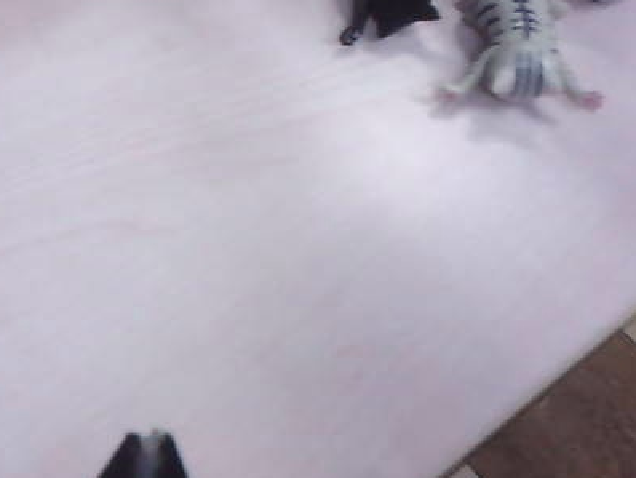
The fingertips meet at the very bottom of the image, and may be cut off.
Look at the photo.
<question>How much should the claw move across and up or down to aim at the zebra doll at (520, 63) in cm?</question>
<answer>right: 9.4, up: 0.4</answer>
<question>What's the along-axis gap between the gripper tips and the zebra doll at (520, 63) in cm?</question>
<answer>13.5</answer>
